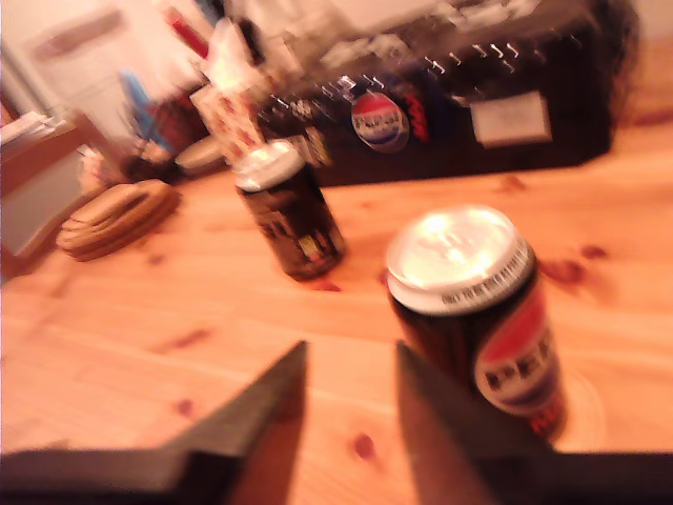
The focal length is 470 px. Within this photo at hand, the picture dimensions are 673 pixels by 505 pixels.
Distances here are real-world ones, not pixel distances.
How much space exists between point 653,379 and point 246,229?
445 millimetres

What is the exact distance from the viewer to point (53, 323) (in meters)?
0.58

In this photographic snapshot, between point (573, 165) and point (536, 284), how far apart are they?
0.27 m

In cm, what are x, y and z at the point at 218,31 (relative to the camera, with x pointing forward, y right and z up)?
(76.0, -19.9, 35.6)

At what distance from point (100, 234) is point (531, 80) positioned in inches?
23.42

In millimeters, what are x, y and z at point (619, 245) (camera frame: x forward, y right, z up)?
(321, 185, 6)

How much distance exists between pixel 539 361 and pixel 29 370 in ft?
1.71

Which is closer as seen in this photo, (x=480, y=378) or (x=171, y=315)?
(x=480, y=378)

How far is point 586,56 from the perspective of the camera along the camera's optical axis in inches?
14.61

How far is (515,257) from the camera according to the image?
0.18 m

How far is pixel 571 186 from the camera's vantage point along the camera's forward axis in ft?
1.29

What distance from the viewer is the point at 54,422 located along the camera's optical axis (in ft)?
1.35

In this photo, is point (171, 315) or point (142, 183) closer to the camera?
point (171, 315)

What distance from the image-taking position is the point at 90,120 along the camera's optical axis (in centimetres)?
102.8

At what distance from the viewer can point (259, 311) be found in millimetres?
426

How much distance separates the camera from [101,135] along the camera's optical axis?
992 millimetres

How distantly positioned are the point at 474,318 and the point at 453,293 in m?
0.01

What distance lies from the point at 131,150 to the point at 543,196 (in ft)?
2.49

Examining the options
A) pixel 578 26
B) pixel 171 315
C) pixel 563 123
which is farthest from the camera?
pixel 171 315

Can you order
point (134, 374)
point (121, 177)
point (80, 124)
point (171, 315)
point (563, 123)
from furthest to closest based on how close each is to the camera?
1. point (80, 124)
2. point (121, 177)
3. point (171, 315)
4. point (134, 374)
5. point (563, 123)

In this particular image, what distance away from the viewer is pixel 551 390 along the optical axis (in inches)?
8.35

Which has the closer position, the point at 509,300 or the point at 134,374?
the point at 509,300

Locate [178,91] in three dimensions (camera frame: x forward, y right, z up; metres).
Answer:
(0.909, -0.314, 0.312)
